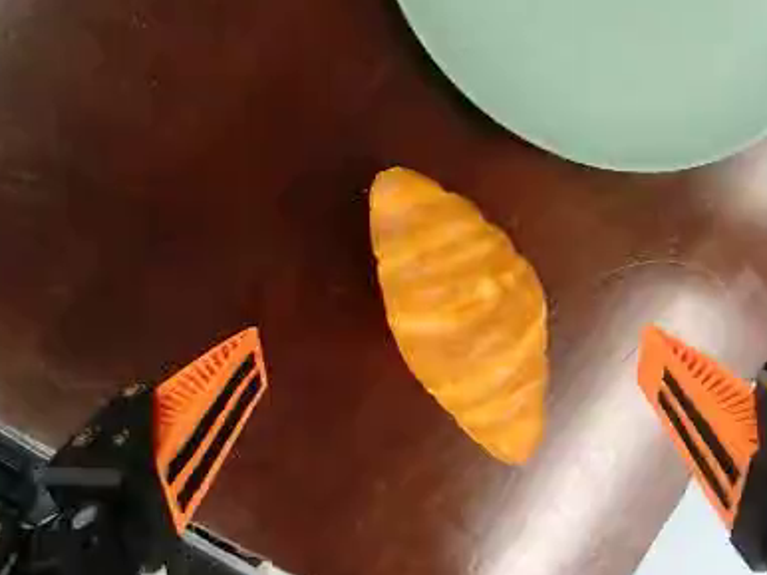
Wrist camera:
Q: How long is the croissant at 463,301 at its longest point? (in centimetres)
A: Around 12.3 cm long.
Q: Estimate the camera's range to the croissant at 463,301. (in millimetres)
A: About 187 mm.
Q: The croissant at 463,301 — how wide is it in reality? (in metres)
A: It's about 0.065 m across.
